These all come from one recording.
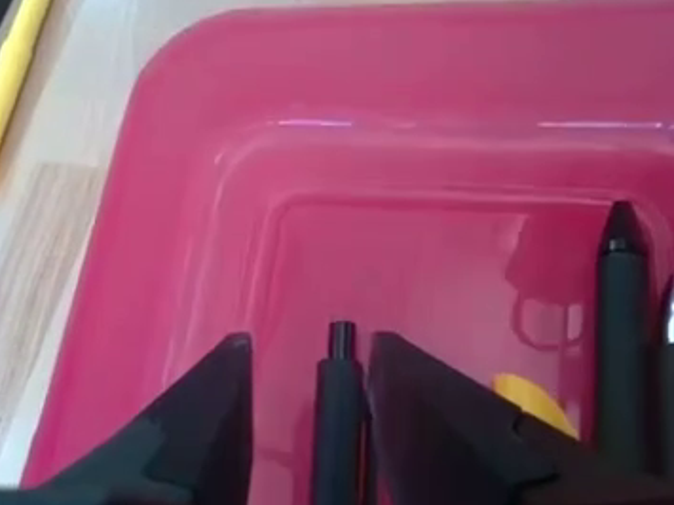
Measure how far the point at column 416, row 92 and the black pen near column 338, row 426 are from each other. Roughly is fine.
approximately 0.08 metres

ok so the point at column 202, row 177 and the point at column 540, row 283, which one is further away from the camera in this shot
the point at column 202, row 177

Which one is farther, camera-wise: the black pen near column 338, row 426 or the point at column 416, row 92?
the point at column 416, row 92

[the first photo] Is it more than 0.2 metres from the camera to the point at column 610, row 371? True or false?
false

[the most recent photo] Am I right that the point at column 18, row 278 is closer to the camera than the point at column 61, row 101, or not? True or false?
true

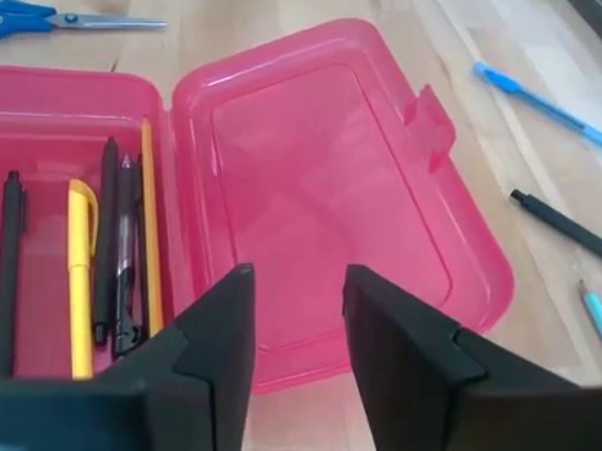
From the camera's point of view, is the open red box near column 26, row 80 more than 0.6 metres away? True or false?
false

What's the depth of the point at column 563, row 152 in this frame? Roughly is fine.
approximately 0.38 metres

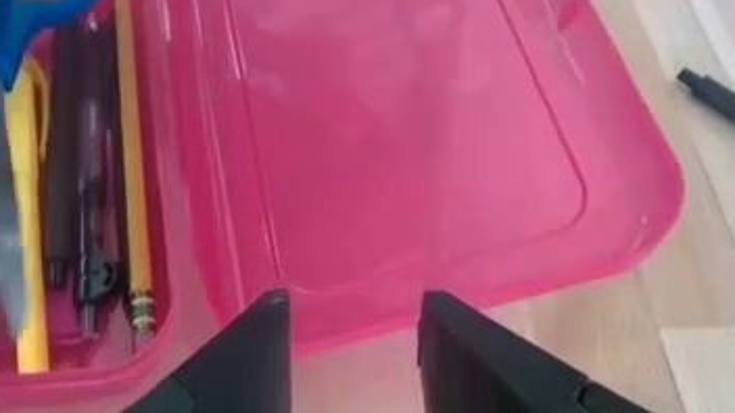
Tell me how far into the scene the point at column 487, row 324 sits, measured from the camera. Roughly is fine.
approximately 0.09 metres

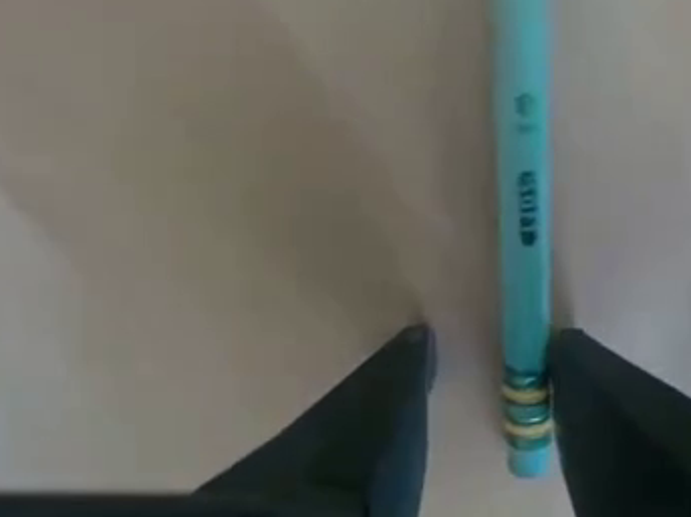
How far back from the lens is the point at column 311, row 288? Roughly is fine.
approximately 0.10 metres

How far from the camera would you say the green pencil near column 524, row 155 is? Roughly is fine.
approximately 0.08 metres

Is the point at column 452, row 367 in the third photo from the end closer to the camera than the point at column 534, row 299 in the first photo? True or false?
true

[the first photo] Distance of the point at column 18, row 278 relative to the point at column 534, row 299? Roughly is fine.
approximately 0.15 metres

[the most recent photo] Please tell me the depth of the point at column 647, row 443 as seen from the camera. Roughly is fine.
approximately 0.06 metres

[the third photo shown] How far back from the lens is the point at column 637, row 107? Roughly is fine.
approximately 0.19 metres

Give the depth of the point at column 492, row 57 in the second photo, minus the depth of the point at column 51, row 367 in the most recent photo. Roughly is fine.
0.35 metres

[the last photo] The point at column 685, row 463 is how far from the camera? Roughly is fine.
approximately 0.06 metres

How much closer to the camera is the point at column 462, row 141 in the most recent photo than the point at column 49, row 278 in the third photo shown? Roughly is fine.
0.12 metres

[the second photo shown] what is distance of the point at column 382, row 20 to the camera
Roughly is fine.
approximately 0.47 metres

